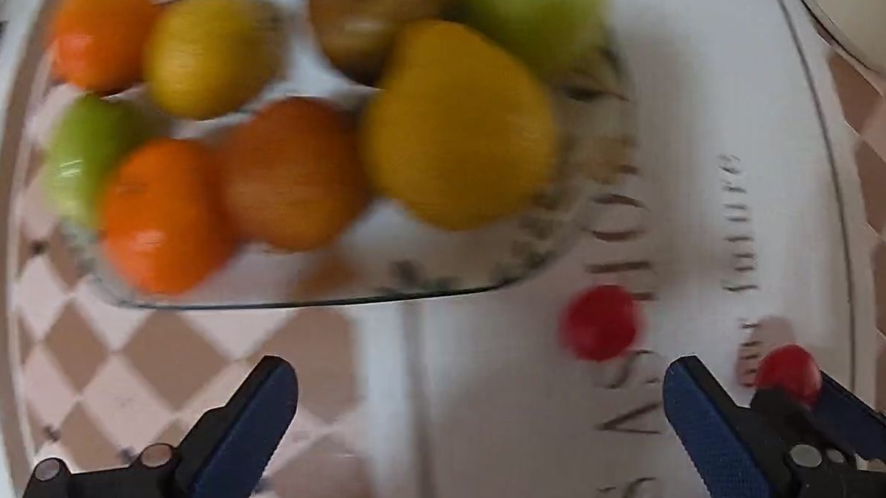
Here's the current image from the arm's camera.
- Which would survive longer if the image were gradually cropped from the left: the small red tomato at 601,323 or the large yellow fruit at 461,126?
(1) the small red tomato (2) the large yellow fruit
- 1
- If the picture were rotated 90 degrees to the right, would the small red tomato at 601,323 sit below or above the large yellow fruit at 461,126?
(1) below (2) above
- 1
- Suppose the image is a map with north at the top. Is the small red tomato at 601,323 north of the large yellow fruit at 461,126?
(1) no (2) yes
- 1
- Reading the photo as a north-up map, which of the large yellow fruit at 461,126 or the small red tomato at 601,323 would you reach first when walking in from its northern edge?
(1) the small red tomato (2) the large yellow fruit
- 2
